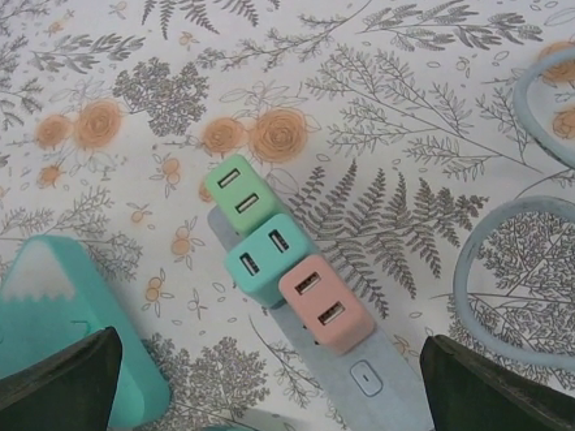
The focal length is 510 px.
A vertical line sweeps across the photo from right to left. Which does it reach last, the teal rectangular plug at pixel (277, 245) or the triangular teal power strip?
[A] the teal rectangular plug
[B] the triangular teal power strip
B
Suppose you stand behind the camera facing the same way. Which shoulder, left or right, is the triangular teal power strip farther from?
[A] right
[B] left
A
